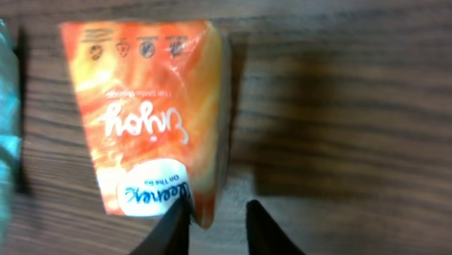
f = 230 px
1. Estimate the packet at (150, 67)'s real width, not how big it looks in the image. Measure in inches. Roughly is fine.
2in
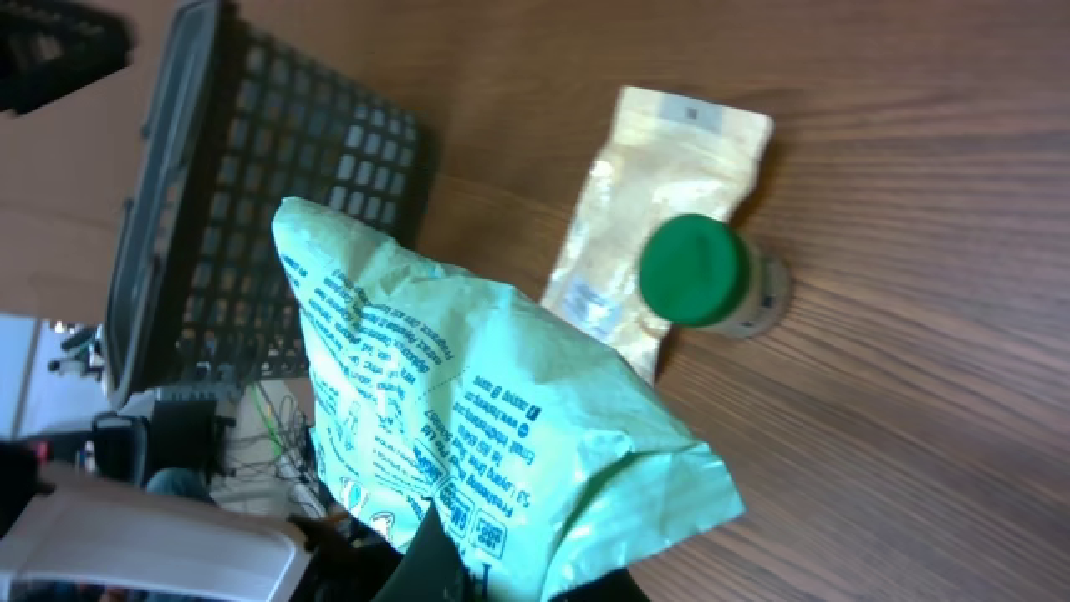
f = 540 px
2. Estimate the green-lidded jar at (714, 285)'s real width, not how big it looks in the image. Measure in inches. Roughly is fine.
2in
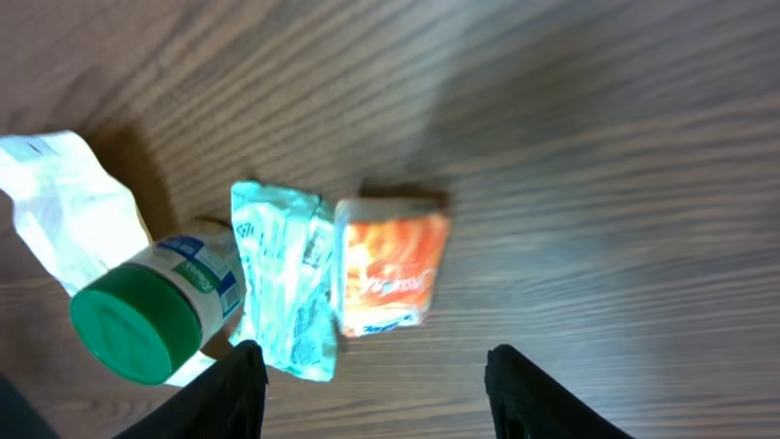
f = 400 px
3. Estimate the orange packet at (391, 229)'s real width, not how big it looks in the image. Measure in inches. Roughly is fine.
2in
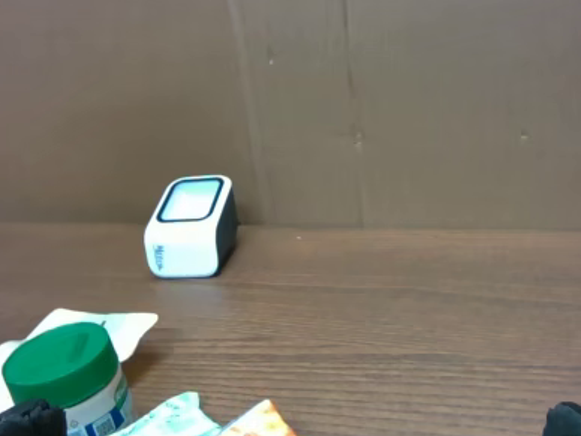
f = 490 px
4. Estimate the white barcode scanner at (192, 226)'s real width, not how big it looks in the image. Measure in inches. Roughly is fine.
4in
